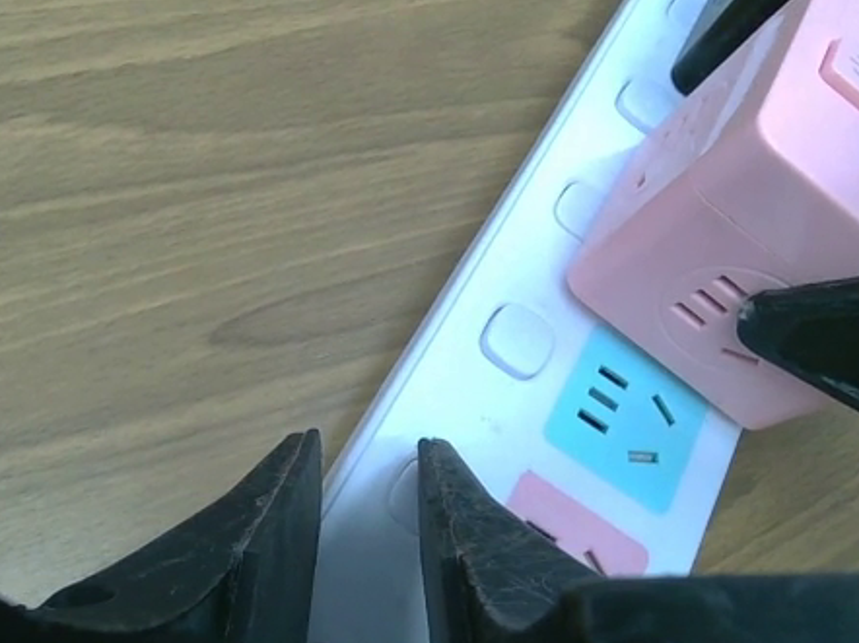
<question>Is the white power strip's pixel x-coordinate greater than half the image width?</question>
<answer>yes</answer>
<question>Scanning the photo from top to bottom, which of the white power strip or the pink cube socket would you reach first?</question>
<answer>the pink cube socket</answer>
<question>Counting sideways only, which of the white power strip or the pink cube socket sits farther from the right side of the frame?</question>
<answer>the white power strip</answer>
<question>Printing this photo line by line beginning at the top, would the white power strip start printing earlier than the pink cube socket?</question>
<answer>no</answer>
